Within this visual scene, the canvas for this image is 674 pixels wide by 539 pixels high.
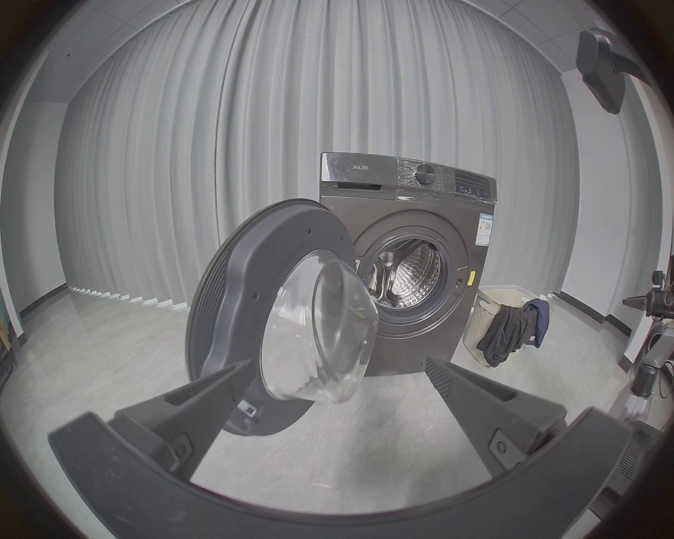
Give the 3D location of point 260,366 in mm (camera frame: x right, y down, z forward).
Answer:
(-100, 129, 214)

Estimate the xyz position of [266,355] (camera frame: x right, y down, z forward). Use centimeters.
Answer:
(-9.3, 11.5, 22.1)

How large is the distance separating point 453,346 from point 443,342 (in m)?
0.07

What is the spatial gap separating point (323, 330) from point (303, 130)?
1083 millimetres

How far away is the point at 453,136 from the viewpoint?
0.85 meters

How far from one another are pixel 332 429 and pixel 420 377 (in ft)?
1.48

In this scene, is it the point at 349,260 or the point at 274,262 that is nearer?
the point at 274,262

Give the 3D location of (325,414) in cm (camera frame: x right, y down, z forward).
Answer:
(-4.1, 53.6, 56.3)

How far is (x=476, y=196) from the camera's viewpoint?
1.548 ft

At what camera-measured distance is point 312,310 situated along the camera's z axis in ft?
0.84

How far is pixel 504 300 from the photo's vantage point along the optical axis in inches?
33.50

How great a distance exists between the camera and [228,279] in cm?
18.3

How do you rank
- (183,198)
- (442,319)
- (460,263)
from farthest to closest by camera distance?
(183,198)
(442,319)
(460,263)

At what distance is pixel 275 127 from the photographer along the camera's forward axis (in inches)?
32.77

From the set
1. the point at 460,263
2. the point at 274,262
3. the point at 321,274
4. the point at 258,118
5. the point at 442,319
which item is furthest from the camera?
the point at 258,118

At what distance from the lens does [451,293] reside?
59.7cm

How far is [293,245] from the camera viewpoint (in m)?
0.25

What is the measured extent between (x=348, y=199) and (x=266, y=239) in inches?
13.86

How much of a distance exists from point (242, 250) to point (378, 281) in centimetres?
77.9

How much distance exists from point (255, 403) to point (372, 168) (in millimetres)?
571

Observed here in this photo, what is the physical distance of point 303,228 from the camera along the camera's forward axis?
262 mm

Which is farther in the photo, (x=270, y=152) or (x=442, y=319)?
(x=270, y=152)

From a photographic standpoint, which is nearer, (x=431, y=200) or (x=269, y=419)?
(x=269, y=419)
